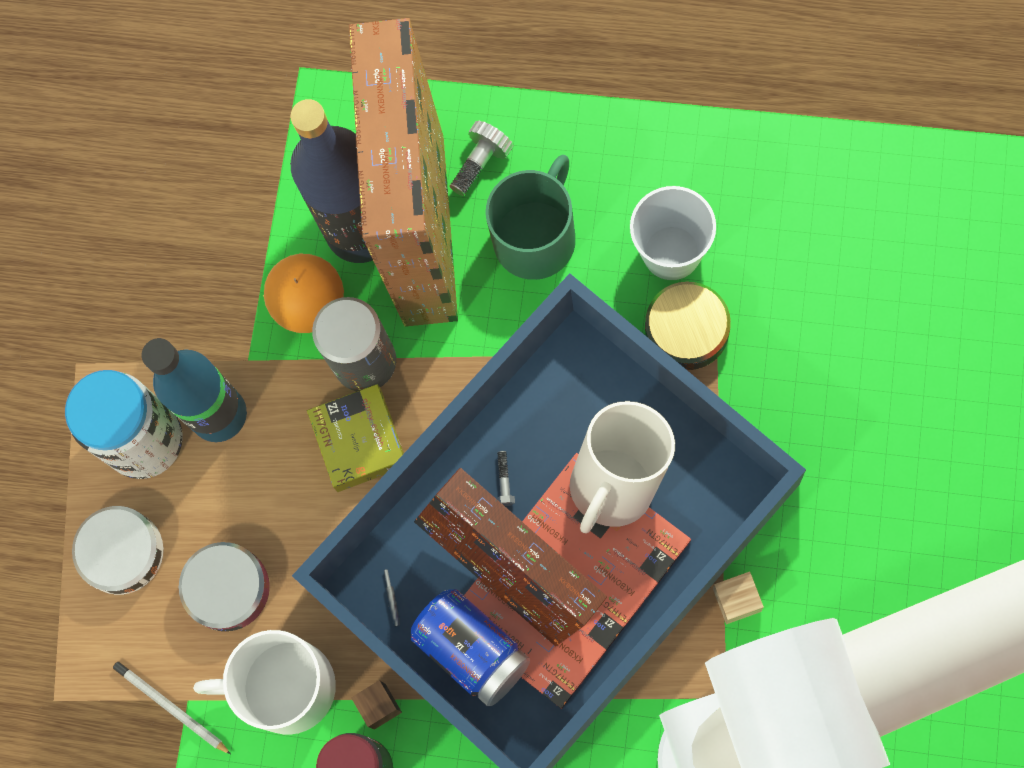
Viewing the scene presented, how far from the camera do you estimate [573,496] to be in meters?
1.73

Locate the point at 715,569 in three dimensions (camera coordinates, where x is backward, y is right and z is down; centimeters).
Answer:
(-166.5, 19.1, 17.4)

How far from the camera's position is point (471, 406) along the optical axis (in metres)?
1.75

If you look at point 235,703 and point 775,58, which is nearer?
point 235,703

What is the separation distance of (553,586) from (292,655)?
0.29 metres

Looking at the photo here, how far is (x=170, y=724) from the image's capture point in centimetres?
260.2

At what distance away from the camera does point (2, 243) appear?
2811mm

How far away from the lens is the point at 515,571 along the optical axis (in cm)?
164.0

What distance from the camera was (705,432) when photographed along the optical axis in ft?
5.81

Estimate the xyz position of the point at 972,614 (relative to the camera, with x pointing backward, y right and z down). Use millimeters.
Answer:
(-1203, 312, 156)

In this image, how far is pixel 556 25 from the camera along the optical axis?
283.4 cm

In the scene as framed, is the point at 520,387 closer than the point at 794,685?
No

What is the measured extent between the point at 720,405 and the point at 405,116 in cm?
41.2

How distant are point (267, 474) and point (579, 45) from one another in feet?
4.12

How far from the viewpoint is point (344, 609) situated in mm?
1681

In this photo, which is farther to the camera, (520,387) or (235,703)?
(520,387)

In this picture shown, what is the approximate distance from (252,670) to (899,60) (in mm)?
1558
